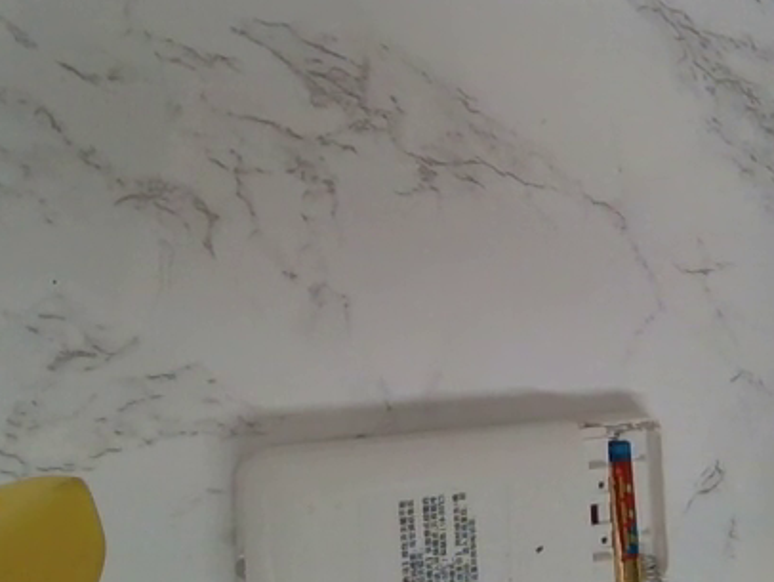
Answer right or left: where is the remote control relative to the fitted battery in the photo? left
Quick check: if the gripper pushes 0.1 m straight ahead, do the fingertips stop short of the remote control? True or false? false
